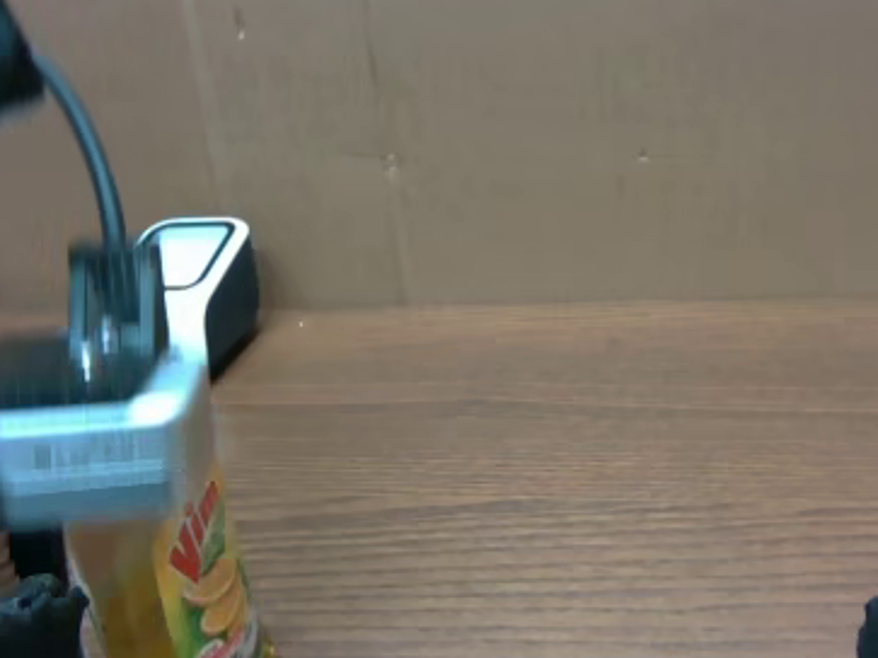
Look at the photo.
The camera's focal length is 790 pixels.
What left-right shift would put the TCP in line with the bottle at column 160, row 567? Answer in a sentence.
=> Centering the tool tip on the bottle at column 160, row 567 calls for a sideways translation of 107 mm to the left.
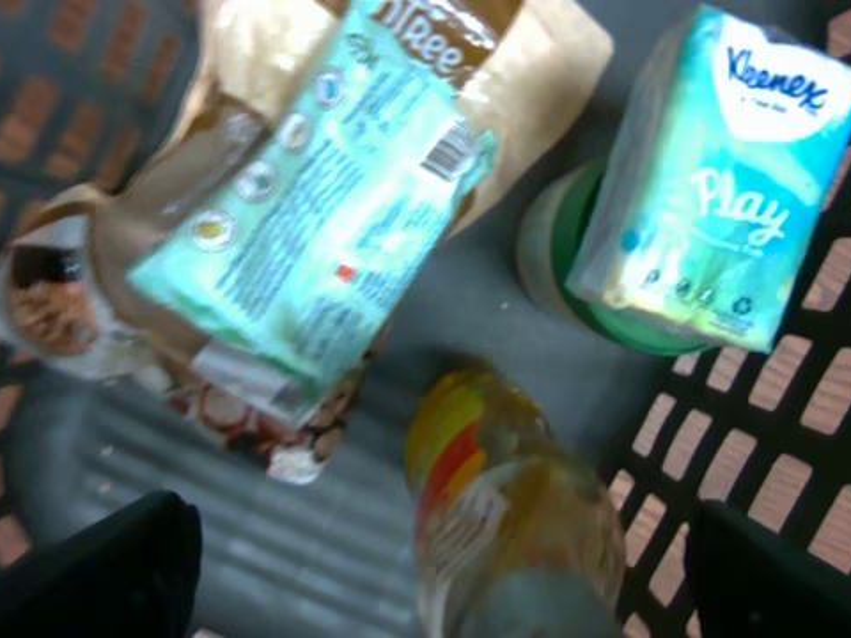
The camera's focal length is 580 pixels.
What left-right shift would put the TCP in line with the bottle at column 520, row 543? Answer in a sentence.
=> Centering the tool tip on the bottle at column 520, row 543 calls for a sideways translation of 18 mm to the right.
